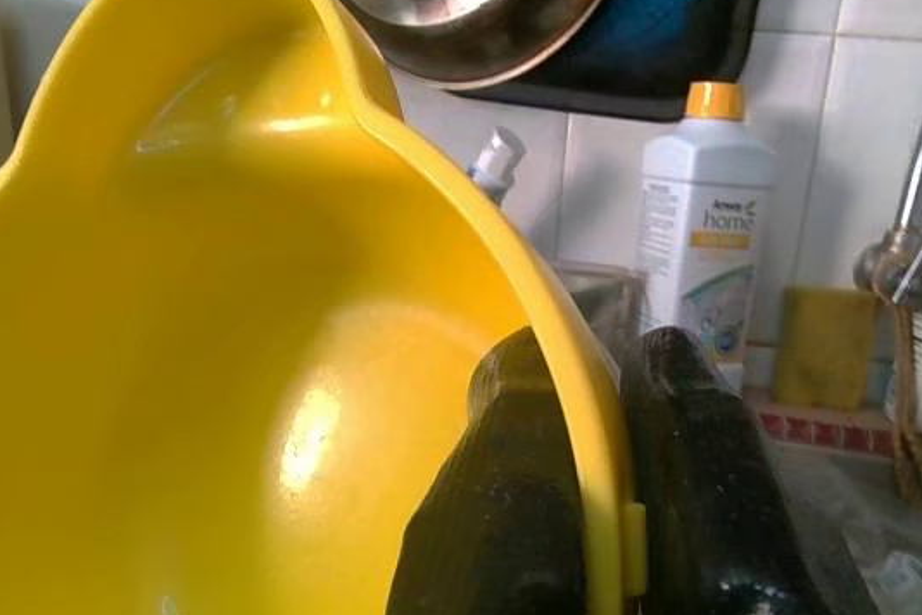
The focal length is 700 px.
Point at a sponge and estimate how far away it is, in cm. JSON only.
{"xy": [829, 334], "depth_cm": 50.8}
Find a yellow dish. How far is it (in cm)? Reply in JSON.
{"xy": [187, 161], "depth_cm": 14.1}
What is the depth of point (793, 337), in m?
0.514
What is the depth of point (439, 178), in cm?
7.4
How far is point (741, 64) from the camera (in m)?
0.500
